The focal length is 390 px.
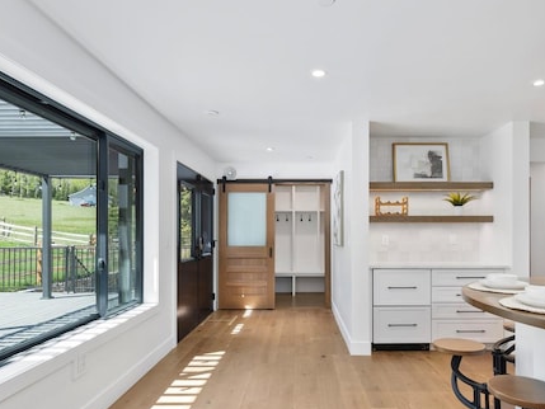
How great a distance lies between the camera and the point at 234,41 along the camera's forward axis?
235cm

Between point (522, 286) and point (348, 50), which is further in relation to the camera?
point (348, 50)

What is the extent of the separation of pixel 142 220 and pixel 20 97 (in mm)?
1633

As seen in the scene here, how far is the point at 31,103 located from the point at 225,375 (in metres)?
2.44

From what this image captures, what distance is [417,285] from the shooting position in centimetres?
390

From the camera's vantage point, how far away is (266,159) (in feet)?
19.8

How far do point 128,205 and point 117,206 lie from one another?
0.19m

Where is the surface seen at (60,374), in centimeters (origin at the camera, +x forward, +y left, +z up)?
(225, 121, -98)

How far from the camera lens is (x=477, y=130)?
4256 mm

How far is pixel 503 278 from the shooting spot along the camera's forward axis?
1805 mm

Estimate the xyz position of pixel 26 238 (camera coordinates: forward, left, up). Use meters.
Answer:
(2.30, 1.39, -0.20)

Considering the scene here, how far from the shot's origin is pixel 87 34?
233 centimetres

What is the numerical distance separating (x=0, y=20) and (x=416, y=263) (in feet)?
12.7

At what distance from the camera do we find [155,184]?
3.72m

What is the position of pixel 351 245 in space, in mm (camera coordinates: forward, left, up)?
(3985, -836, -440)

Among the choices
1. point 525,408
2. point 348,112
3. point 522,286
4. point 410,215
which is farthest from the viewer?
point 410,215

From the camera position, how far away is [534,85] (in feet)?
9.64

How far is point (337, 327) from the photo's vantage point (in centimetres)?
490

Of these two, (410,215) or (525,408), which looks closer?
(525,408)

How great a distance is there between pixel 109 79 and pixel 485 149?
401cm

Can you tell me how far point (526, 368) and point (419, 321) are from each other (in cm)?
214

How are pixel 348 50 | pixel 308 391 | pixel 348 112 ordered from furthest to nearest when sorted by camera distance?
pixel 348 112 > pixel 308 391 > pixel 348 50

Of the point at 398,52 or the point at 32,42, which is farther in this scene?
the point at 398,52
